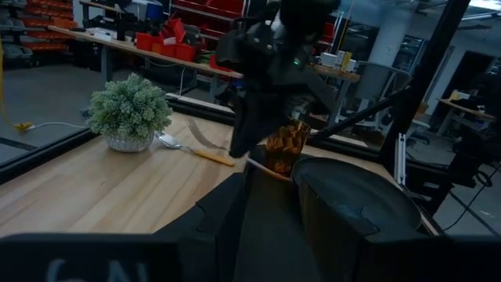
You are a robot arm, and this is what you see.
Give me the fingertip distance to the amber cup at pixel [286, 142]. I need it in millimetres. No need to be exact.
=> 418 millimetres
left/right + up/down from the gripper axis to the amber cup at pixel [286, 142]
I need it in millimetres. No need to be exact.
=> 58 millimetres right, 121 millimetres down
